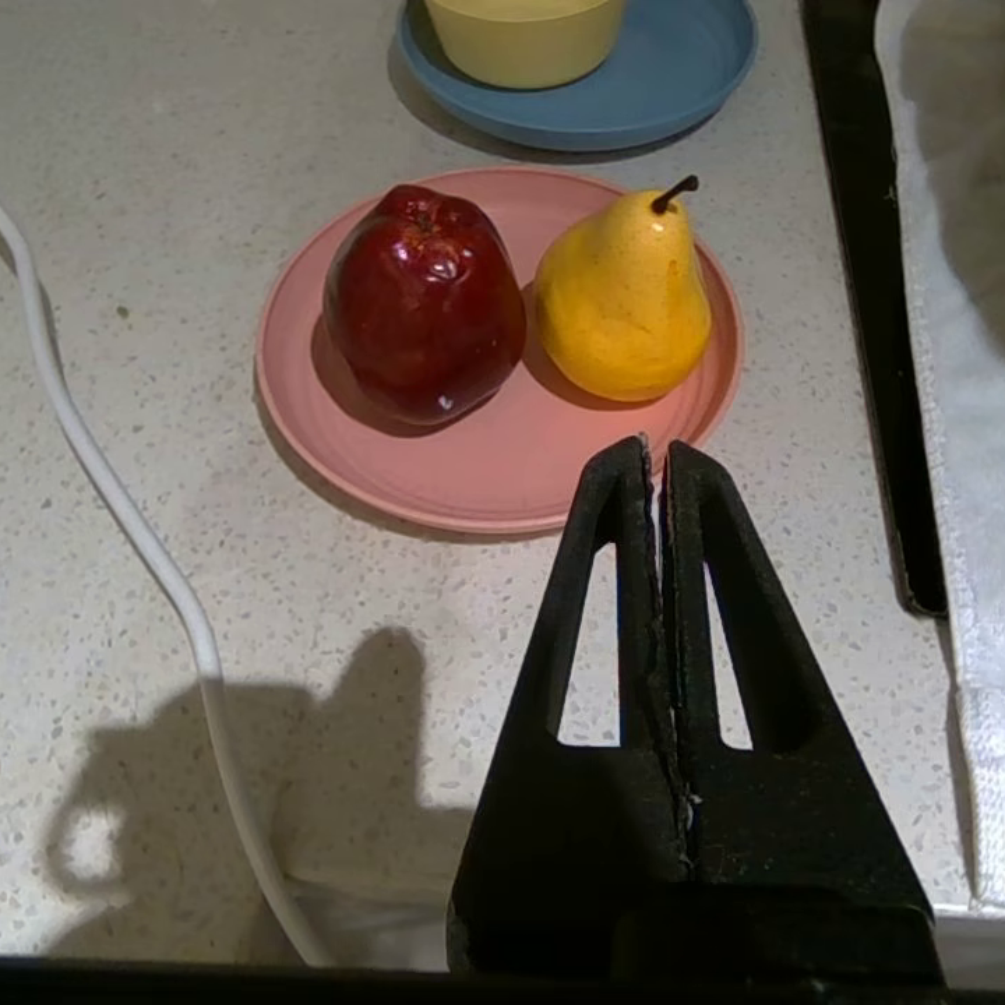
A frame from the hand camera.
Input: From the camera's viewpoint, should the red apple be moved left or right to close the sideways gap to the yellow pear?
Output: right
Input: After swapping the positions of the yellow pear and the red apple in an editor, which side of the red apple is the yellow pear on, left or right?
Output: left
